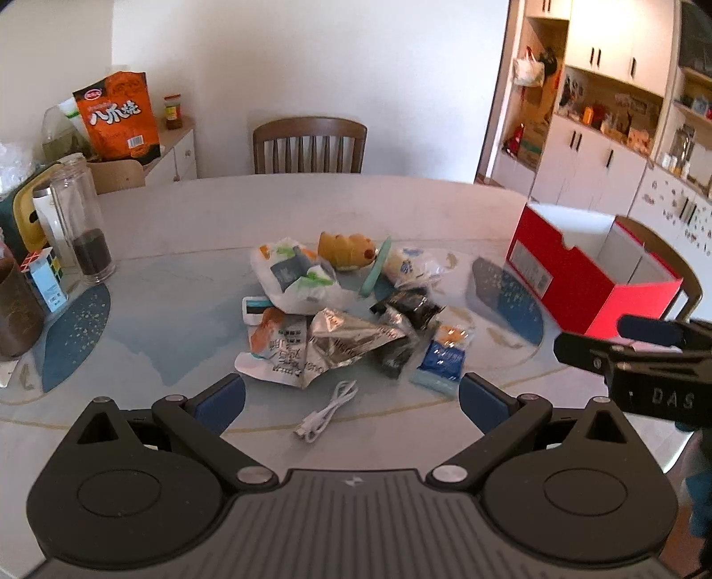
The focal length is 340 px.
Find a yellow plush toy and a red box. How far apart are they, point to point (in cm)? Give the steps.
Yellow plush toy: at (352, 252), depth ~ 42.4 cm
Red box: at (589, 272), depth ~ 34.8 cm
Gap in the image plane ~ 30.5 cm
Depth gap = 42.4 - 34.8 = 7.6 cm
Distance = sqrt(gap in the image plane**2 + depth gap**2) = sqrt(30.5**2 + 7.6**2) = 31.4 cm
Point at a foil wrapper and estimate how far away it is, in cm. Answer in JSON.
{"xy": [339, 338], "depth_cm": 29.6}
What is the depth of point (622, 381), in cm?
10.3
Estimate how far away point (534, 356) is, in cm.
36.4
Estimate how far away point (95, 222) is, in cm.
36.7
